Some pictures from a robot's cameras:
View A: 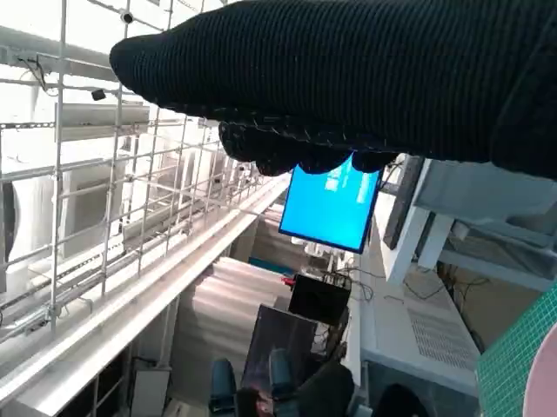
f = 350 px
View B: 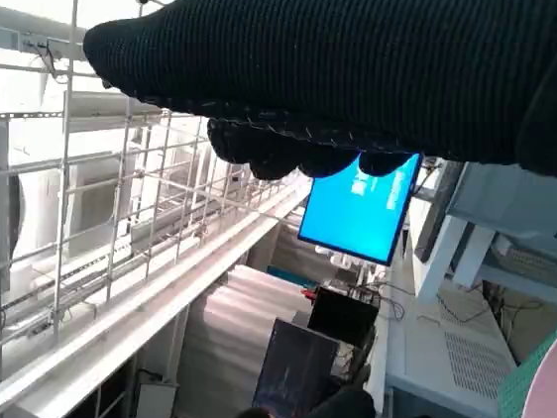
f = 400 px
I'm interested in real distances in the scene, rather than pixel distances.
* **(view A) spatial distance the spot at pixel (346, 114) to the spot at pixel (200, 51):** 3 cm
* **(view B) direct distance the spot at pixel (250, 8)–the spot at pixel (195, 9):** 1 cm
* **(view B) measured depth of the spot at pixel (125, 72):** 7 cm
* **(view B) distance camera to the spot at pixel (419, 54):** 6 cm
